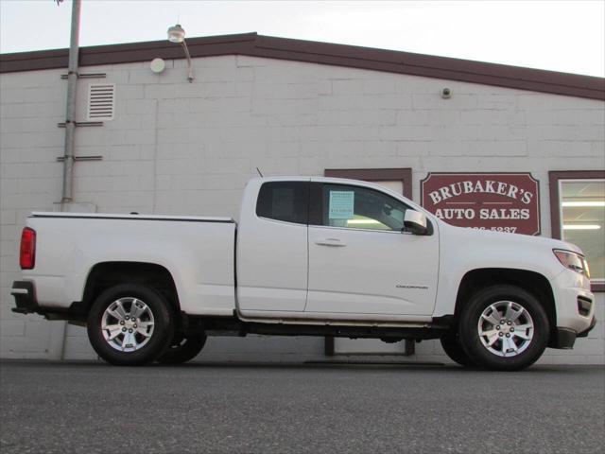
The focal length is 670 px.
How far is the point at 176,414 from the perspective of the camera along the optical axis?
356cm

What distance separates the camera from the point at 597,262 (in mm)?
10508

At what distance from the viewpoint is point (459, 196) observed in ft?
34.3

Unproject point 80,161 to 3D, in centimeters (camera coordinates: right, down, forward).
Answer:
(-362, -107, 1094)

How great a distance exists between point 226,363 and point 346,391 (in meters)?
4.15

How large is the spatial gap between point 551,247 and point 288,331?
280 centimetres

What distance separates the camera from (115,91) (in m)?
11.1

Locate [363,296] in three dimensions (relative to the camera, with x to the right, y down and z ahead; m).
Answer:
(0.60, 0.69, 6.63)

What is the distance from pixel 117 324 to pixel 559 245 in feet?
14.8

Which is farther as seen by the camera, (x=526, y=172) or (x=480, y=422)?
(x=526, y=172)

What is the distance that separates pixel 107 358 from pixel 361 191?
10.1ft

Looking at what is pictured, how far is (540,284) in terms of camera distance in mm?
6895

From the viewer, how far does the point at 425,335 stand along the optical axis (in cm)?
677

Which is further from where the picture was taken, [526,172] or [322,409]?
[526,172]

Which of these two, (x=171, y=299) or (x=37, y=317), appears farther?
(x=37, y=317)

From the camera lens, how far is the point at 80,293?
21.9ft

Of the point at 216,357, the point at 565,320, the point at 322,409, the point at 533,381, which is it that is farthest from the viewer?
the point at 216,357

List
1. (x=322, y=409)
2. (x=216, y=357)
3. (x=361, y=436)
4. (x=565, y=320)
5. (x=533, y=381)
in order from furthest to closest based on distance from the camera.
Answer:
(x=216, y=357)
(x=565, y=320)
(x=533, y=381)
(x=322, y=409)
(x=361, y=436)

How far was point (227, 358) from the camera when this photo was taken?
10.1 meters

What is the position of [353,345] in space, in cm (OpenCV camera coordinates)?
(77, 180, 1016)

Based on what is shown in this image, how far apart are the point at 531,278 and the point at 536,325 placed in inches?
21.5

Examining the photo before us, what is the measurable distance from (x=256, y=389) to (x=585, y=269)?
416cm

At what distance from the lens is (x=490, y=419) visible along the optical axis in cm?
354
